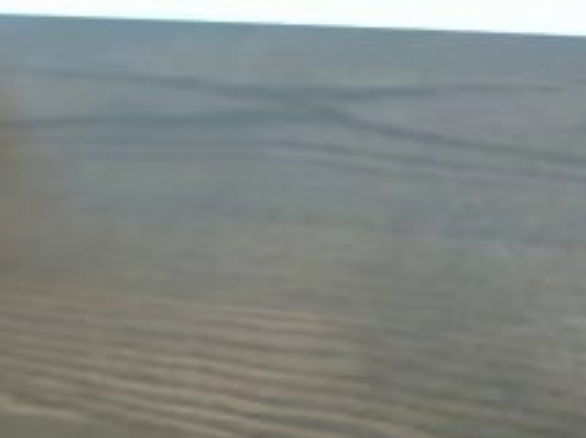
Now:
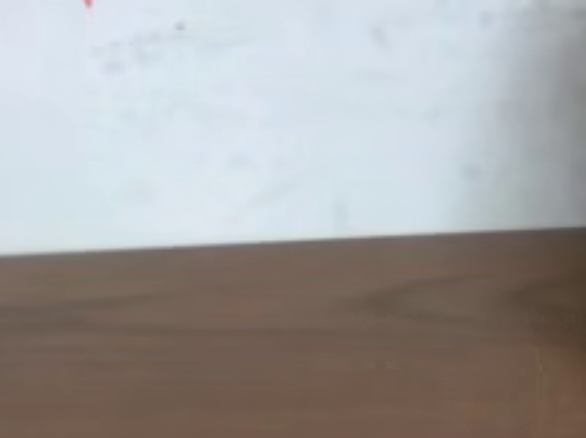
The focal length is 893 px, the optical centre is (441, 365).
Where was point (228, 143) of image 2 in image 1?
out of view
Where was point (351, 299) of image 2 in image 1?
out of view
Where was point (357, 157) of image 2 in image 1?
out of view
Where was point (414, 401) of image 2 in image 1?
out of view
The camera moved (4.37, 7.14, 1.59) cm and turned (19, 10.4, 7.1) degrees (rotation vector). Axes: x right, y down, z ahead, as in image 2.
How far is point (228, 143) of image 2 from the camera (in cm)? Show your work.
Match in image 1: out of view, so can't triangulate
Depth ~ 59.1 cm
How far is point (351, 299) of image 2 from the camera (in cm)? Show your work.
Match in image 1: out of view, so can't triangulate
Depth ~ 54.2 cm
